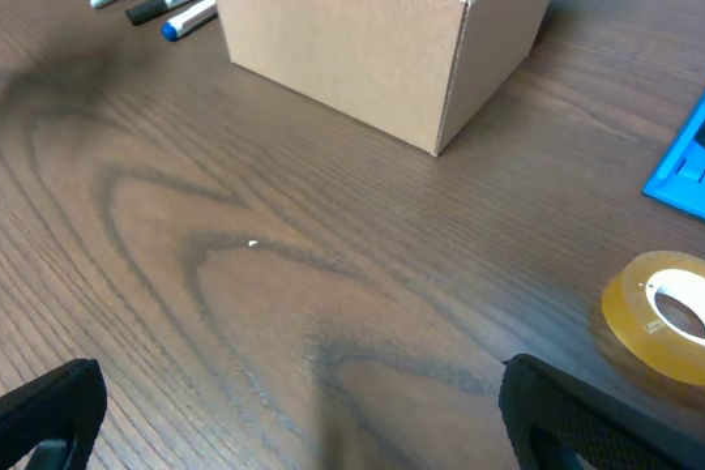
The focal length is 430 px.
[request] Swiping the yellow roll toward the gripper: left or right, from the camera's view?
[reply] Left
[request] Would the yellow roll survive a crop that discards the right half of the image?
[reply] No
